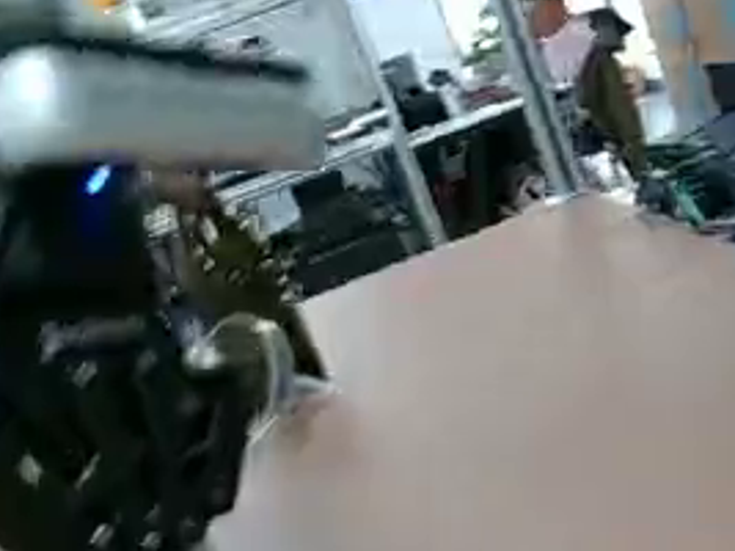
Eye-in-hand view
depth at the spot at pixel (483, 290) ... 109.4 centimetres
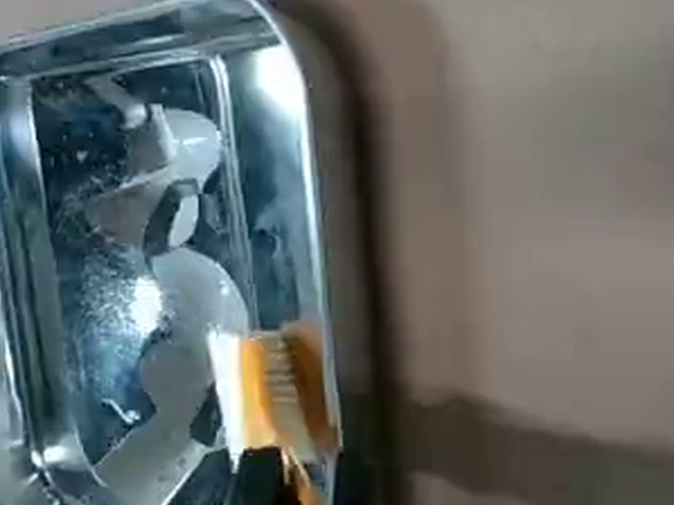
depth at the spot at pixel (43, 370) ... 38.9 centimetres
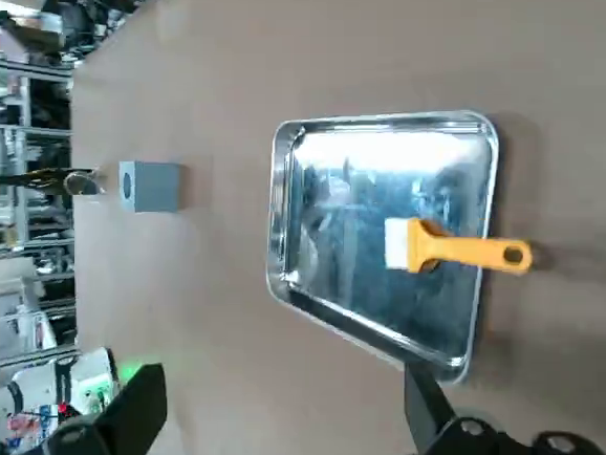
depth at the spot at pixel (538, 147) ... 26.0 centimetres
